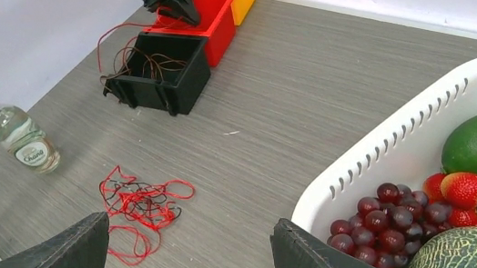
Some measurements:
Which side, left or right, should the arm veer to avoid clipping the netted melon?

left

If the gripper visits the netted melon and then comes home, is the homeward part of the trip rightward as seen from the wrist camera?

no

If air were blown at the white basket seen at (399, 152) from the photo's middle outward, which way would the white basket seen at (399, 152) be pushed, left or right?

right

